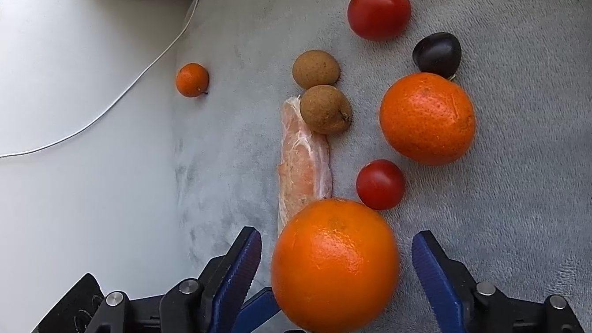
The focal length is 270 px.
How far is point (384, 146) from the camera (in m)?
0.14
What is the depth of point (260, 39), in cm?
19.8
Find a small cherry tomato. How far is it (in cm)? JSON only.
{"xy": [380, 184], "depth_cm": 12.6}
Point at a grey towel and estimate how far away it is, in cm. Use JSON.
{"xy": [552, 193], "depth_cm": 9.0}
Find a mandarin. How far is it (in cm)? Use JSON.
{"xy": [427, 118], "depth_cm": 9.3}
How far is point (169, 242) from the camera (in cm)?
33.9
